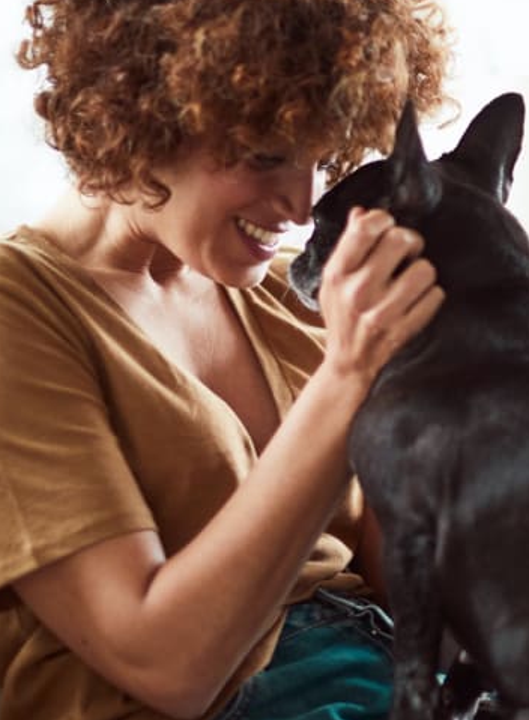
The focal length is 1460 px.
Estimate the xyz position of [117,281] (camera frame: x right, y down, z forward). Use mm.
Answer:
(-143, -76, 1415)

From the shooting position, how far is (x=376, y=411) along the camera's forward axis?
1117 mm

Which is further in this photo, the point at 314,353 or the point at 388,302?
the point at 314,353

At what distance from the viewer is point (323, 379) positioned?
1.16 meters

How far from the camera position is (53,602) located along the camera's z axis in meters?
1.19

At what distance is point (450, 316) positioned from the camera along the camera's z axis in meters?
1.13

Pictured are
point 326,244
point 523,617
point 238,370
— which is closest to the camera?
point 523,617

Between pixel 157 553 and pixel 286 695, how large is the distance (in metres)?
0.19

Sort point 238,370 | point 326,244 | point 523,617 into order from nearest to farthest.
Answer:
point 523,617, point 326,244, point 238,370

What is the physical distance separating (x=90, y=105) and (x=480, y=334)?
442 millimetres

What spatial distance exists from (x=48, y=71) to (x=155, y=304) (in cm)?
25

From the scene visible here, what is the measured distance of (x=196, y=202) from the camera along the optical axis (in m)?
1.33

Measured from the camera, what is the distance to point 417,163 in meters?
1.11

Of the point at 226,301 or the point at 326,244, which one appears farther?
the point at 226,301

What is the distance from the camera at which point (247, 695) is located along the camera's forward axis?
1.27 metres

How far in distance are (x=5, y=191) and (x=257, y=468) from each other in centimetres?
204

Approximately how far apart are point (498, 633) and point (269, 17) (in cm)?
56

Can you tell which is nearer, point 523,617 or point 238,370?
point 523,617

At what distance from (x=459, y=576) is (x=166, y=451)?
33 cm

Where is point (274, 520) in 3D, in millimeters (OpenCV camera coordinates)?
(8, 128, 1160)

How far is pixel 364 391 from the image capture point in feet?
3.76

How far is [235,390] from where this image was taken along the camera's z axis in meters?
1.46

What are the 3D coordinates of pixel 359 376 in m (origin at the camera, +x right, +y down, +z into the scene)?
(0.07, 0.01, 1.15)
